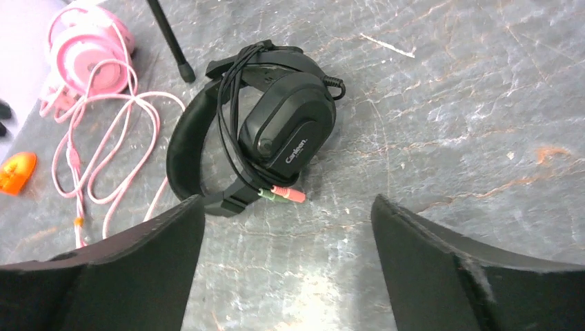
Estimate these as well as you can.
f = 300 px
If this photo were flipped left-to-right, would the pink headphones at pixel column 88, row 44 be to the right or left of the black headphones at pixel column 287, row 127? Right.
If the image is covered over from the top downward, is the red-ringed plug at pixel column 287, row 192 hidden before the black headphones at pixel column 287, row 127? No.
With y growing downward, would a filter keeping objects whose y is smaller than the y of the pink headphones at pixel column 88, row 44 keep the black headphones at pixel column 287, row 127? No.
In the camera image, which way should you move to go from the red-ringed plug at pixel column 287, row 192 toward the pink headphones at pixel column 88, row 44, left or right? Left.
